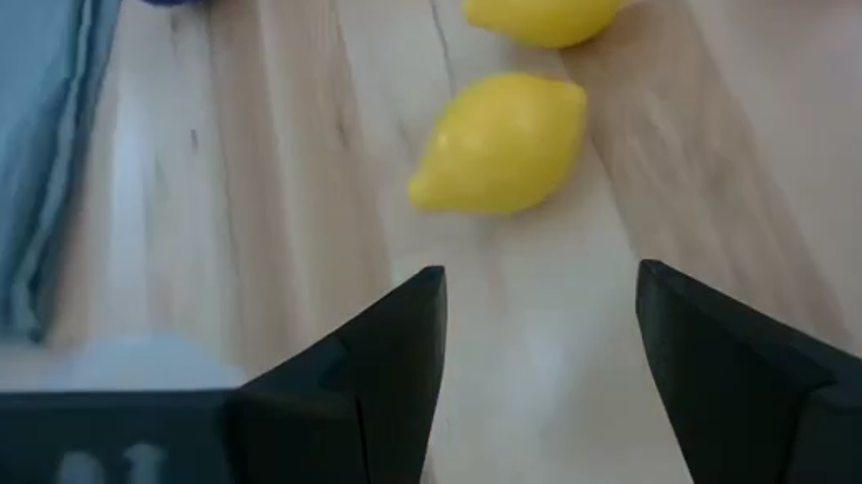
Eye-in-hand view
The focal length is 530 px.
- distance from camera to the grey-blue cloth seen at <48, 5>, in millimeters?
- 320 mm from the camera.
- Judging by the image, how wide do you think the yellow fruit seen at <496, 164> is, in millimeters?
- 44 mm, roughly.
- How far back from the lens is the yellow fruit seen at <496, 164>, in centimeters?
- Its depth is about 15.4 cm.
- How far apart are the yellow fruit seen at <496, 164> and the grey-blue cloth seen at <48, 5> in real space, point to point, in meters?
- They're about 0.335 m apart.
